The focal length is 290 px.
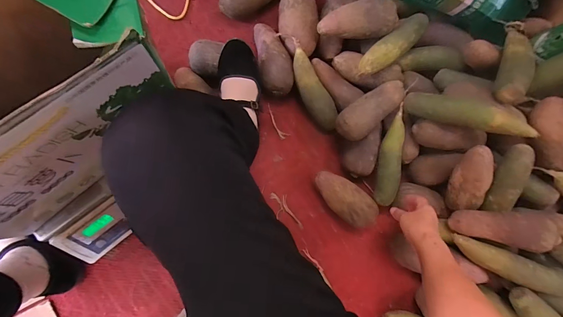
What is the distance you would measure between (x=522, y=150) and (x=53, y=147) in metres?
0.759

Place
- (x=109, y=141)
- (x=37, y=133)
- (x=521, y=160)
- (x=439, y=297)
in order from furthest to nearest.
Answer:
1. (x=521, y=160)
2. (x=439, y=297)
3. (x=37, y=133)
4. (x=109, y=141)

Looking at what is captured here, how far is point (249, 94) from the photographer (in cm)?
61.1

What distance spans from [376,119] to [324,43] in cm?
22.4

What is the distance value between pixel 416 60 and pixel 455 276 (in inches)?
20.39

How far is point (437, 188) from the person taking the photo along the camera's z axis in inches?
27.37

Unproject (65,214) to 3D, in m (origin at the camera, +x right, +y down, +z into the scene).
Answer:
(-0.391, 0.102, 0.524)

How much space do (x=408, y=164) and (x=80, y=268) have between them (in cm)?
76.0

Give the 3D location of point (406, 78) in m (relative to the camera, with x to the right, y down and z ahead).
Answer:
(0.298, -0.189, 0.688)

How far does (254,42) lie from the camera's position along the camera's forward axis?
0.703 metres

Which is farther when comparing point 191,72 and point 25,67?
point 191,72

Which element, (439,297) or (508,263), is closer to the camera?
(439,297)

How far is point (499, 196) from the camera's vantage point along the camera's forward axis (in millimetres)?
594

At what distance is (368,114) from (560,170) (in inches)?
15.88

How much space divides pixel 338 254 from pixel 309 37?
19.77 inches

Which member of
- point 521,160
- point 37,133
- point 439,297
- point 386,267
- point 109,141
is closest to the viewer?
point 109,141

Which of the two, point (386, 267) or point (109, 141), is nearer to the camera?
point (109, 141)

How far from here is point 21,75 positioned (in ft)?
1.312

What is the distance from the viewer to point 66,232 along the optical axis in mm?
539

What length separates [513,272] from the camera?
1.889ft

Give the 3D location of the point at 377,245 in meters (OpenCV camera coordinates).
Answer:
(0.230, 0.208, 0.695)

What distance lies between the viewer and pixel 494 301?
61.7cm

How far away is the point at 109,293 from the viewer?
2.006 ft
